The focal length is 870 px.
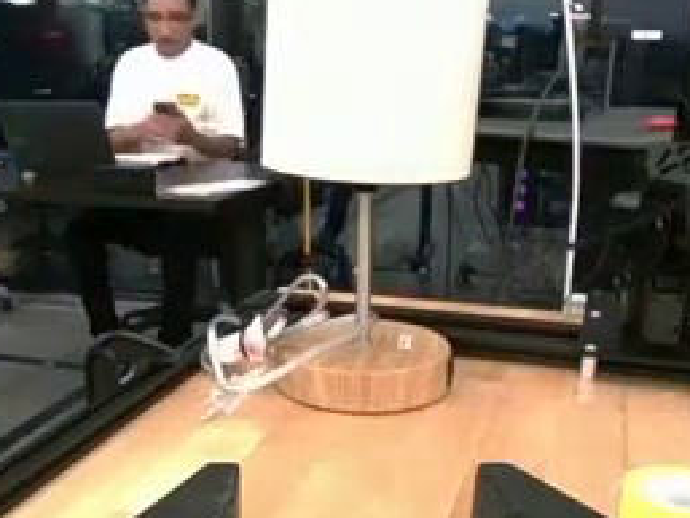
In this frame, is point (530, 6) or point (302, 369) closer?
point (302, 369)

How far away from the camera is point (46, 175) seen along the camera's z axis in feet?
8.013

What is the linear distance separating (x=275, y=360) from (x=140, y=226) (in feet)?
6.777

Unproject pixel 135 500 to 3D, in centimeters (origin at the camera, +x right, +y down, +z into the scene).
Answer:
(-12.5, 14.4, 50.0)

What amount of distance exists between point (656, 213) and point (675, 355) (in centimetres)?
12.1

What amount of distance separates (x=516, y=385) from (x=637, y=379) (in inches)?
4.17

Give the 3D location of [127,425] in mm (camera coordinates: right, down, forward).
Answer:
(-157, 119, 607)

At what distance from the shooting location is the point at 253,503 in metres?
0.505

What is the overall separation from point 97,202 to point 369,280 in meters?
1.658

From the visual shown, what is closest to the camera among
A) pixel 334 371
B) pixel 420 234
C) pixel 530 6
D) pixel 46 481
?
pixel 46 481

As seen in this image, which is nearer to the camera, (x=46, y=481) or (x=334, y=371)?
(x=46, y=481)

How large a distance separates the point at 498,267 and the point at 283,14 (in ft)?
9.113

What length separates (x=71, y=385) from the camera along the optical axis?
9.627 feet

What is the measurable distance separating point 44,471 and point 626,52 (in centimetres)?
213.5

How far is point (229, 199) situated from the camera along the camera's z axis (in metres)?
2.233

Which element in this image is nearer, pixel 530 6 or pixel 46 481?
pixel 46 481

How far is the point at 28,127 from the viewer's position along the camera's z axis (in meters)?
2.448

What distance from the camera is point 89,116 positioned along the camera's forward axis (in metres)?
2.413

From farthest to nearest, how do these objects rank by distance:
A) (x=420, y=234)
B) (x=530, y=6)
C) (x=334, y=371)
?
1. (x=420, y=234)
2. (x=530, y=6)
3. (x=334, y=371)

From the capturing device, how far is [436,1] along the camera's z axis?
1.962 ft

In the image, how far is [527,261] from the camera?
328.8cm

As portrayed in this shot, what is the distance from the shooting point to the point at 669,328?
73.3 centimetres

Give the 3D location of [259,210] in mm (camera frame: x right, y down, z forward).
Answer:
(-242, -129, 2417)
